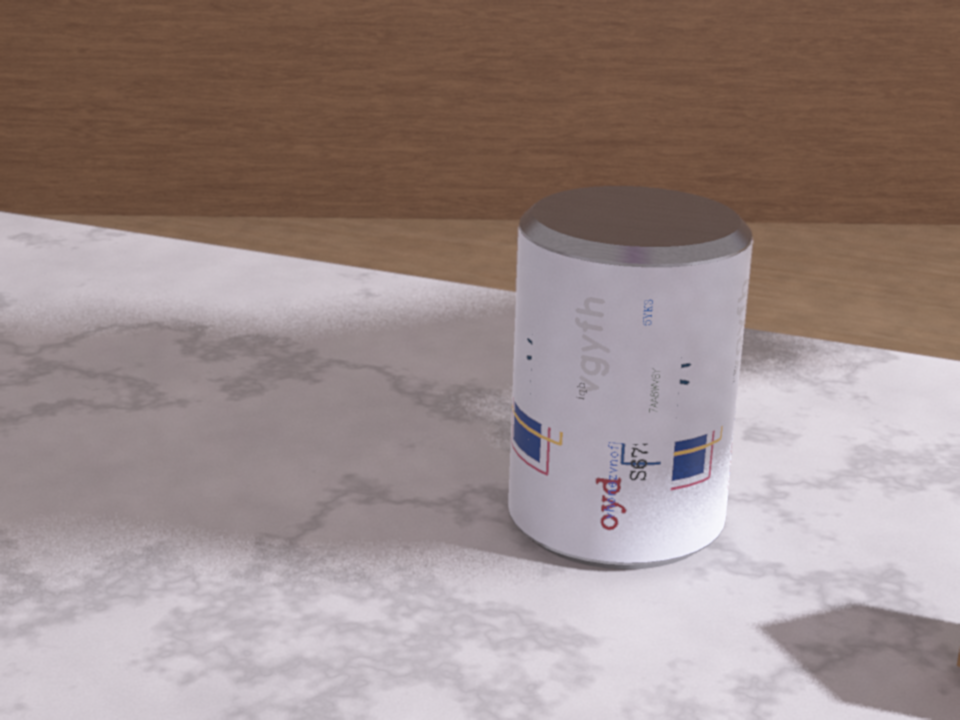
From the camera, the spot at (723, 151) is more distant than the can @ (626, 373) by 339cm.
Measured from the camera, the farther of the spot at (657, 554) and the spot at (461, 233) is the spot at (461, 233).
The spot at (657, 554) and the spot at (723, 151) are 346cm apart.
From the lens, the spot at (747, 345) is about 68cm away.
